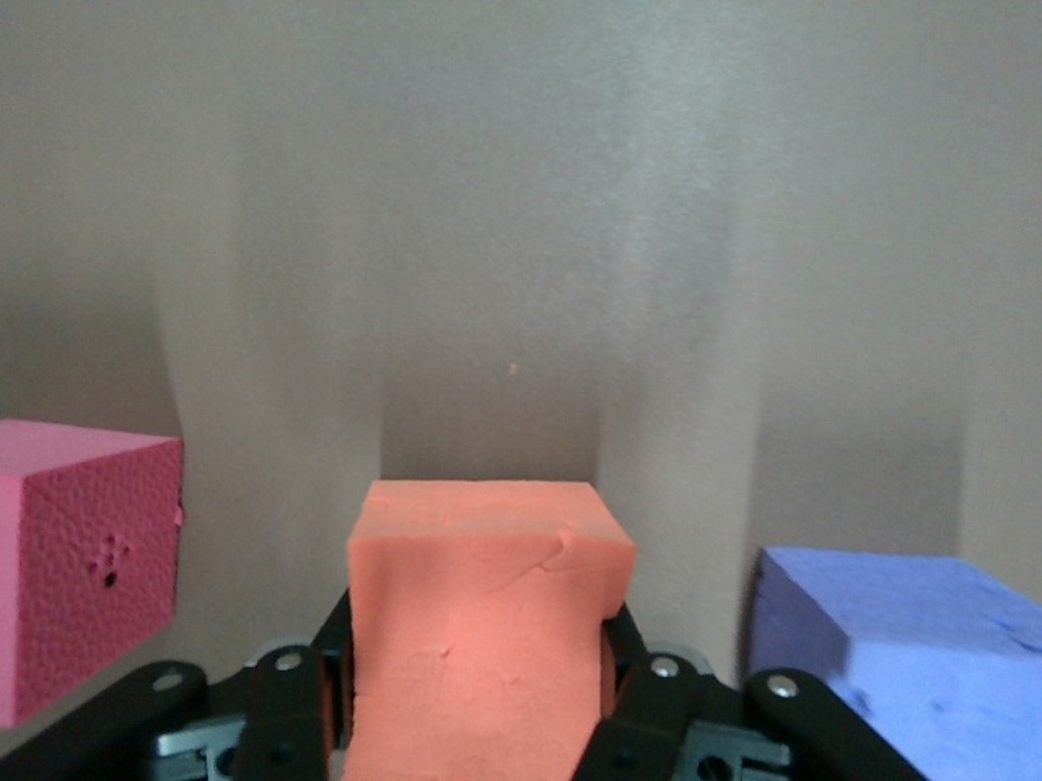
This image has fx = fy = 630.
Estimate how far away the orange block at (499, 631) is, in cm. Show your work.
Real span ≈ 5.3 cm
Edge pixels: (353, 629), (601, 634)
Span in pixels = √((601 − 353)² + (634 − 629)²) = 248 px
Depth = focal length × real span ÷ span in pixels = 630 × 5.3 ÷ 248 = 13.5 cm
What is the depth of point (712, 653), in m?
0.192
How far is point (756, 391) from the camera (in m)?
0.185
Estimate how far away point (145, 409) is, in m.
0.197
